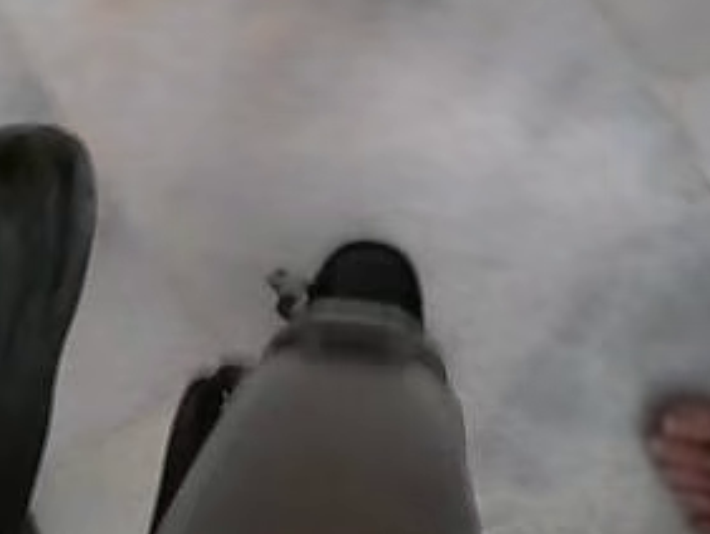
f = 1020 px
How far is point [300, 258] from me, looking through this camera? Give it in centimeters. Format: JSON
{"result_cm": 64.8}
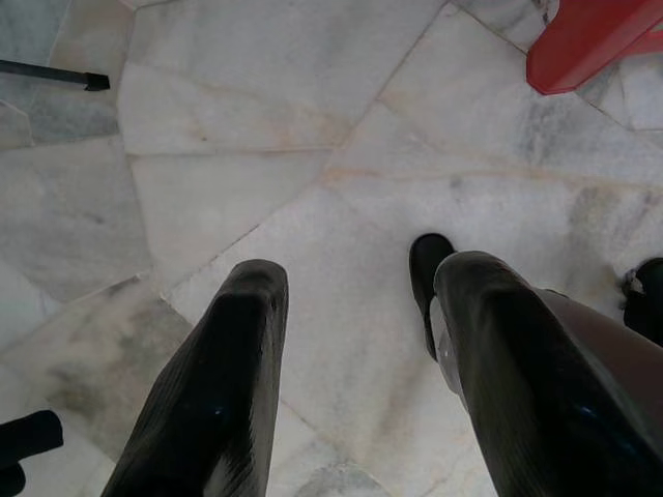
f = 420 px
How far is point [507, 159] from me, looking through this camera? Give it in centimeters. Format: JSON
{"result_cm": 61.2}
